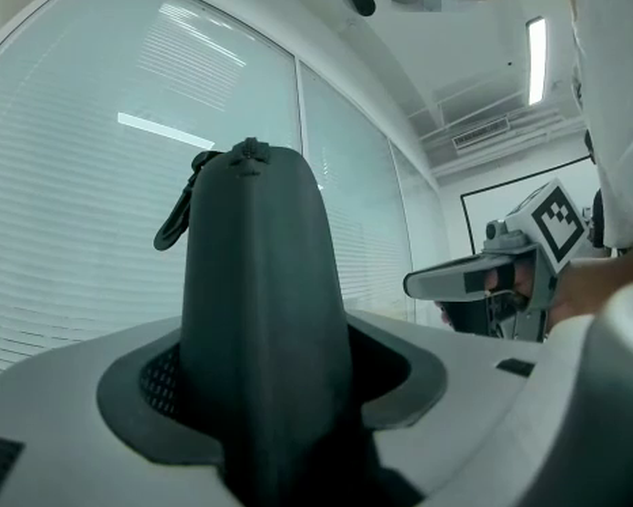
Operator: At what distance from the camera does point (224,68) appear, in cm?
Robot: 51.3 centimetres
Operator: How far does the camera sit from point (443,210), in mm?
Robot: 3490 millimetres
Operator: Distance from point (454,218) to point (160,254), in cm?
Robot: 412.5 centimetres
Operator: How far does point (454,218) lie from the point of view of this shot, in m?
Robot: 3.371 metres
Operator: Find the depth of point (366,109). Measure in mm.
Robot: 1451 millimetres
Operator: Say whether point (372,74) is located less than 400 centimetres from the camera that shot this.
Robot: yes
